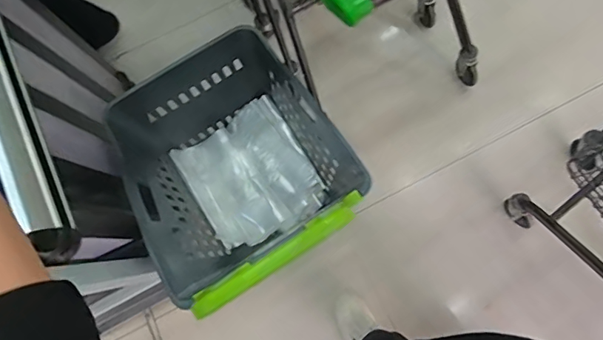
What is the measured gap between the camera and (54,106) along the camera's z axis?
32.49 inches

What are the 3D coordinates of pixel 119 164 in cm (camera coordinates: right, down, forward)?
(-36.3, -1.1, 93.5)

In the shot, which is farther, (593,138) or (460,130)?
(460,130)

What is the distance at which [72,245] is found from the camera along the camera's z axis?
648 millimetres

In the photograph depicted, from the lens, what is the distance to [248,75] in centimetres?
116.1

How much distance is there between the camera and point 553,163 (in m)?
1.375

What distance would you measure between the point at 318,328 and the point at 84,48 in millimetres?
895

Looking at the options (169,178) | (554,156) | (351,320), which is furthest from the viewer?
(554,156)

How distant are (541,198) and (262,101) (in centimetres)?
85.3

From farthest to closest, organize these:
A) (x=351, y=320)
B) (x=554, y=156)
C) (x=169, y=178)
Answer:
(x=554, y=156), (x=351, y=320), (x=169, y=178)

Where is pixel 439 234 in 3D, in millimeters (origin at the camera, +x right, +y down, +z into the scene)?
(381, 176, 1307)

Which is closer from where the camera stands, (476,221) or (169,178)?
(169,178)

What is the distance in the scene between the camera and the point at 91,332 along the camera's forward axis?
0.359 metres

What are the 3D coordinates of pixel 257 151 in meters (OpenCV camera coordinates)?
(-0.116, -0.050, 1.227)

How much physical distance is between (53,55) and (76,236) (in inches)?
17.99

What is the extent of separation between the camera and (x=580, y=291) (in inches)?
49.90

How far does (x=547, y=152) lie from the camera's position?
138.2 centimetres

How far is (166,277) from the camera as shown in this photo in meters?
0.794

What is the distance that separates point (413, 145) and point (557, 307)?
60.2 cm

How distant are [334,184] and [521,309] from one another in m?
0.608

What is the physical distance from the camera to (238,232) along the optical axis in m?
1.231

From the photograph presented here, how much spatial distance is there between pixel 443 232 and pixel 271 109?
58.0 centimetres

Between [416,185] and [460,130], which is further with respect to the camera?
[460,130]
